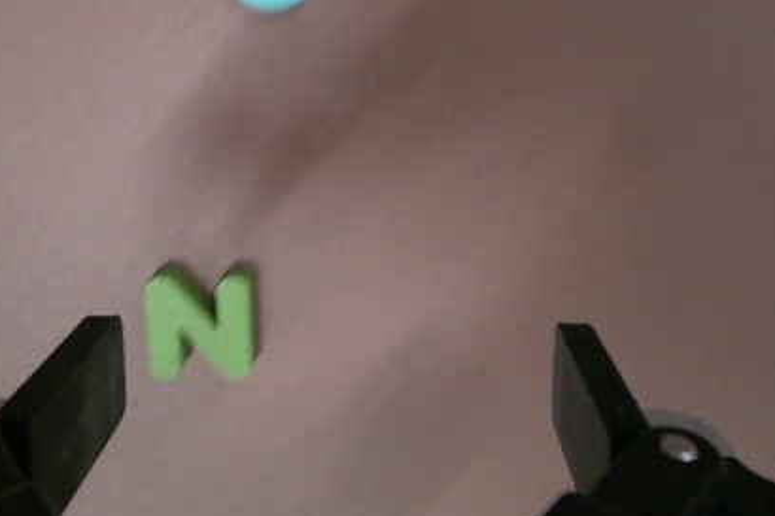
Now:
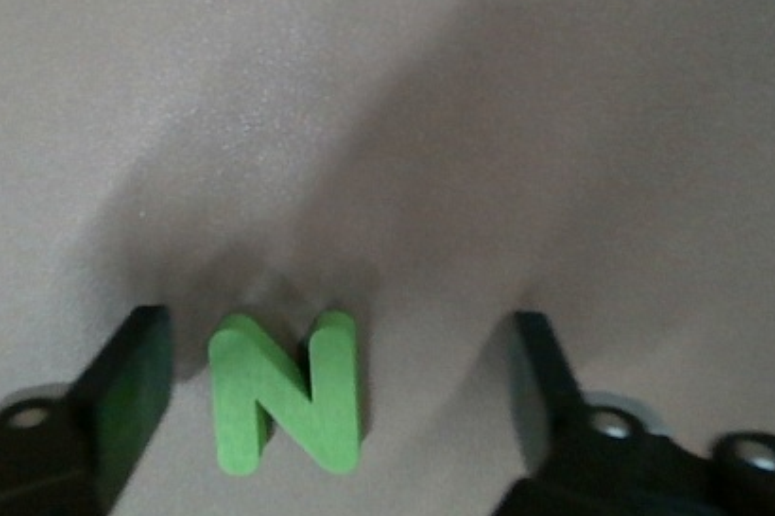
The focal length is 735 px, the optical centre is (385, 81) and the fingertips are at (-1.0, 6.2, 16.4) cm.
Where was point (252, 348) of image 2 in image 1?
[176, 295]
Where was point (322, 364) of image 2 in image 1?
[226, 306]
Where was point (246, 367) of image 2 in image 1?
[171, 308]
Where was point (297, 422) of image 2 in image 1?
[208, 345]
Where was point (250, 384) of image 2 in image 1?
[174, 320]
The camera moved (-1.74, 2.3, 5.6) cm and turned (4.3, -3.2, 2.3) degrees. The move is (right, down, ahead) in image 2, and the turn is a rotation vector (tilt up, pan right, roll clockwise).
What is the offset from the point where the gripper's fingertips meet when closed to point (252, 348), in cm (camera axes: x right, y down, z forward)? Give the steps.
In image 1: (176, 295)
Lens distortion: small
With the camera's turn undone = (176, 295) rotated by (-4.3, 3.2, -2.3) degrees = (225, 360)
Shift in x = 225 − 252 = -27 px
Pixels from centre = 225 − 385 = -160 px
Depth = (focal length × move right − pixels from centre × move ahead) ÷ shift = (735 × (-1.74) − (-160) × 5.6) ÷ (-27) = (-1278.9 − (-896)) ÷ (-27) = -382.9 ÷ (-27) = 14.2 cm
Right of the camera = (x − centre x) × depth ÷ focal length = (252 − 385) × 14.2 ÷ 735 = -2.6 cm
Down from the camera = (y − centre y) × depth ÷ focal length = (348 − 81) × 14.2 ÷ 735 = 5.2 cm
Offset = (right, down, depth) − fingertips = (-2.6, 5.2, 14.2) − (-1.0, 6.2, 16.4) = (-1.6, -1.0, -2.2) cm
If I closed now, would that point be between the fingertips? maybe
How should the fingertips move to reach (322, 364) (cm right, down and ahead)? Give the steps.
In image 1: (226, 306)
Lens distortion: small
With the camera's turn undone = (226, 306) rotated by (-4.3, 3.2, -2.3) degrees = (275, 371)
Shift in x = 275 − 322 = -47 px
Pixels from centre = 275 − 385 = -110 px
Depth = (focal length × move right − pixels from centre × move ahead) ÷ shift = (735 × (-1.74) − (-110) × 5.6) ÷ (-47) = (-1278.9 − (-616)) ÷ (-47) = -662.9 ÷ (-47) = 14.1 cm
Right of the camera = (x − centre x) × depth ÷ focal length = (322 − 385) × 14.1 ÷ 735 = -1.2 cm
Down from the camera = (y − centre y) × depth ÷ focal length = (364 − 81) × 14.1 ÷ 735 = 5.4 cm
Offset = (right, down, depth) − fingertips = (-1.2, 5.4, 14.1) − (-1.0, 6.2, 16.4) = (-0.2, -0.8, -2.3) cm
If I closed now, would that point be between the fingertips? yes
